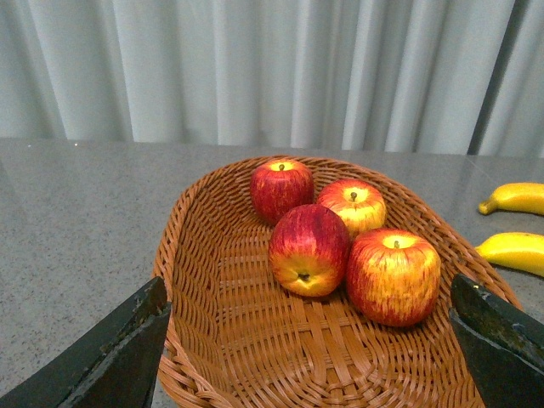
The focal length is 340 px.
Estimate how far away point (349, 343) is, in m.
0.247
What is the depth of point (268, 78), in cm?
62.3
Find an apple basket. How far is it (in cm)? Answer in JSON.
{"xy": [248, 343], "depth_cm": 24.4}
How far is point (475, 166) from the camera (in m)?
0.596
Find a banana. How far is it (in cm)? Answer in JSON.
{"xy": [524, 197], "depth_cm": 43.9}
